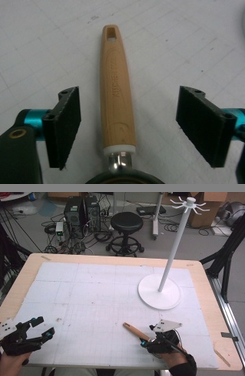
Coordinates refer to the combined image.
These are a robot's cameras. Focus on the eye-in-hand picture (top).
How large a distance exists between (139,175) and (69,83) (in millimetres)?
91

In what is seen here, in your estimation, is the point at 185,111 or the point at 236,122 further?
the point at 185,111

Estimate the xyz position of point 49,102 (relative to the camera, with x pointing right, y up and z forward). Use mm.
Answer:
(-60, -8, 132)

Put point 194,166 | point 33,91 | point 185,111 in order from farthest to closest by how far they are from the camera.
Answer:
point 33,91
point 194,166
point 185,111

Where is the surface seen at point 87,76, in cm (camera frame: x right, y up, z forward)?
(-3.1, 1.4, 14.6)

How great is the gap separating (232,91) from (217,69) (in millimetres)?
24

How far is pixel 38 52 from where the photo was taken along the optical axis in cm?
15.7

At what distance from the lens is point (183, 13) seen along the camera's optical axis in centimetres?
19.6

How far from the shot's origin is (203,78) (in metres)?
0.151

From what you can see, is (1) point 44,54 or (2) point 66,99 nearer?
(2) point 66,99

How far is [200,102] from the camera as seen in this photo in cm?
8.0

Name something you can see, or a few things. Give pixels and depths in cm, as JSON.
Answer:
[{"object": "metal collar", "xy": [120, 157], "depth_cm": 9.9}]

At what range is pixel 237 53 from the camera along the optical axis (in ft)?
0.552

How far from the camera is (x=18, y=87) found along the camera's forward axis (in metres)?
0.137

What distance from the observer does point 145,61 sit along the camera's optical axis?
6.20 inches

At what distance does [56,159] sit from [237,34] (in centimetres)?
20.6

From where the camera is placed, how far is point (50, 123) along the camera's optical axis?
6.3cm

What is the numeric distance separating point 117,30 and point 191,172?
0.433 ft
